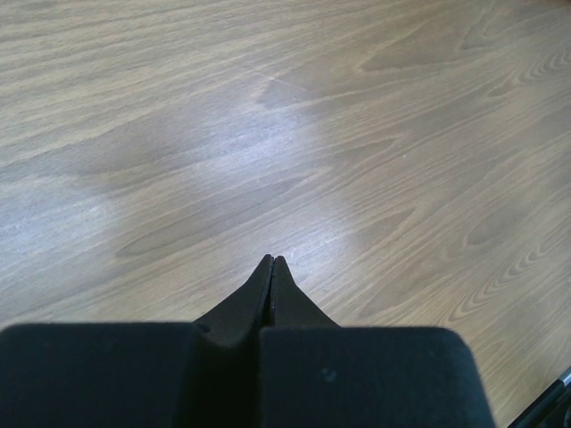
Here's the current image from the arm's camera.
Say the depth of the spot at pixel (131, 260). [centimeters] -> 24.7 centimeters.
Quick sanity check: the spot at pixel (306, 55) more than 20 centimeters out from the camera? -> Yes.
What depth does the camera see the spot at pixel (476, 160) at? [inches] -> 15.2 inches.
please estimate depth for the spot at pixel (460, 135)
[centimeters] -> 37.4 centimeters.
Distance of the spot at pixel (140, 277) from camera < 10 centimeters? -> No.
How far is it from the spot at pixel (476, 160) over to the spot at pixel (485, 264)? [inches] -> 4.8 inches.
